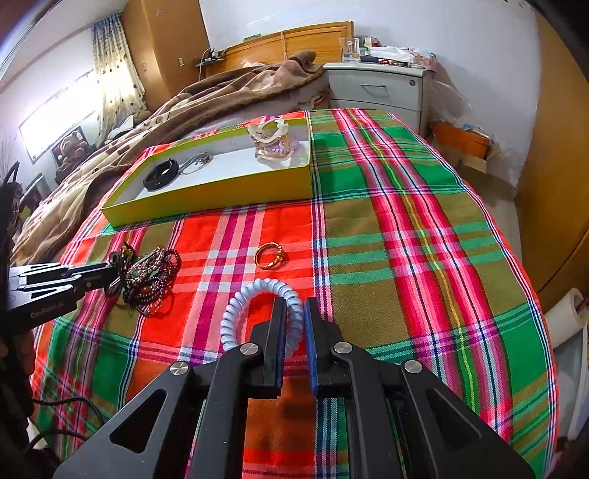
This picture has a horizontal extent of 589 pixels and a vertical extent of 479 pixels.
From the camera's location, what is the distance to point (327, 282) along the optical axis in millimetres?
143

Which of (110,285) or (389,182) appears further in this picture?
(389,182)

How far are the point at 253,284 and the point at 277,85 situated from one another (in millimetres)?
891

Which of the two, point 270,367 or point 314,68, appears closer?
point 270,367

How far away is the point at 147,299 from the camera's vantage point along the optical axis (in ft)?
0.492

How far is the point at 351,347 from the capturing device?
0.078m

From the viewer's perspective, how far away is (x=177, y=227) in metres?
0.204

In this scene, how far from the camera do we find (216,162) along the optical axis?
0.948 feet

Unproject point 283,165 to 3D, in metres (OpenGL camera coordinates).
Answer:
(-0.011, 0.094, -0.248)

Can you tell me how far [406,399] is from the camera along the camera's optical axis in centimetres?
5.3

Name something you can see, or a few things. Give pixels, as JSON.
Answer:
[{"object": "pale blue spiral hair tie", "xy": [239, 306]}, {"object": "gold ring", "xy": [270, 255]}]

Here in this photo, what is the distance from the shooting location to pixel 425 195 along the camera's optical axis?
182mm

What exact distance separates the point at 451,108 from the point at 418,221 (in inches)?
41.37

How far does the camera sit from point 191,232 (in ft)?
0.646

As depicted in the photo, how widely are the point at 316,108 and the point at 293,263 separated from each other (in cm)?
90.2

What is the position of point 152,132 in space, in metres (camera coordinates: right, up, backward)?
(-0.422, 0.344, -0.519)

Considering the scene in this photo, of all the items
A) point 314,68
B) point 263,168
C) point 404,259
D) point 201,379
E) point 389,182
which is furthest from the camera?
point 314,68

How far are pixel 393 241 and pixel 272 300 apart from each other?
96mm
